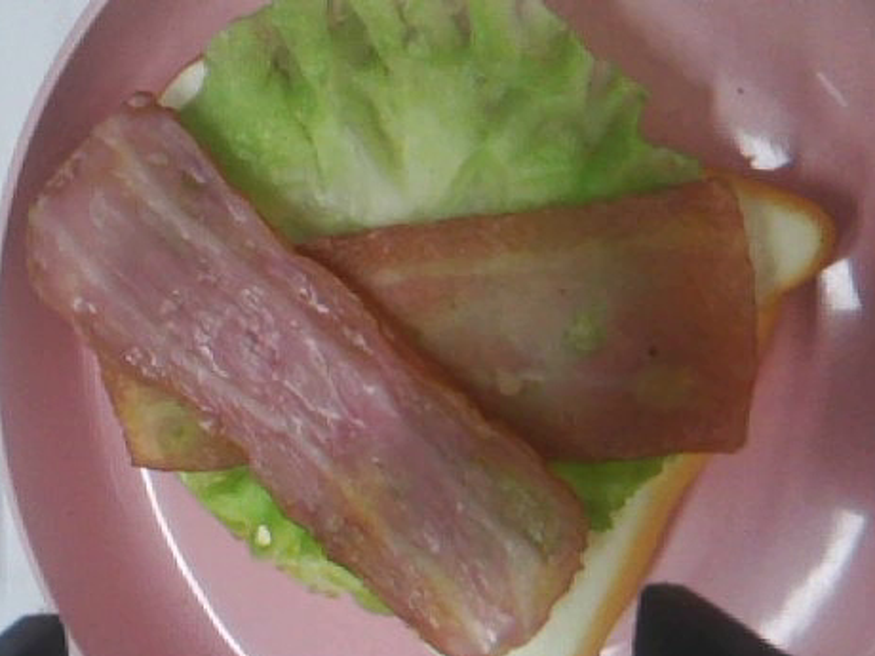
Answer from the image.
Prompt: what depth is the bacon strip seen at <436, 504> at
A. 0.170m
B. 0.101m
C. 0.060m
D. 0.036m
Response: A.

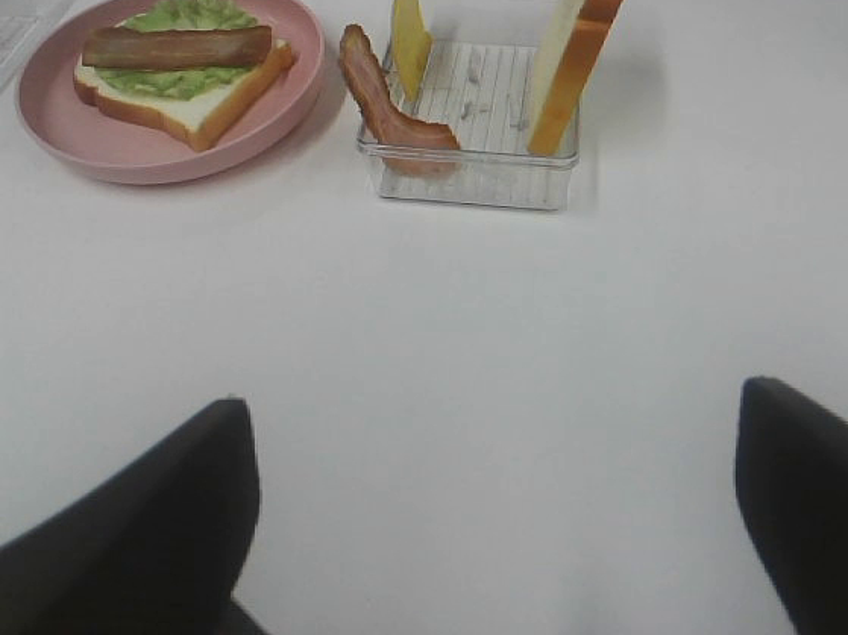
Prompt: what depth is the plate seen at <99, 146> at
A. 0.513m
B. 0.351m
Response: A.

